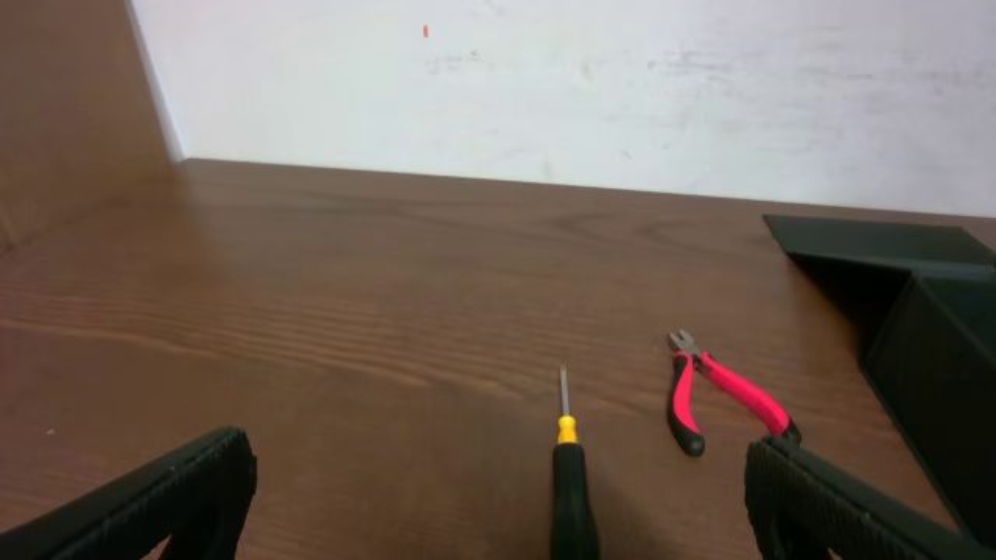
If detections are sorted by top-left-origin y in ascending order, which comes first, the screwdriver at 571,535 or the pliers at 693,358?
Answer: the pliers
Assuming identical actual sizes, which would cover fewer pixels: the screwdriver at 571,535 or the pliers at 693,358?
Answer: the pliers
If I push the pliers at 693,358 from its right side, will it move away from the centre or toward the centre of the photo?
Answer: toward the centre
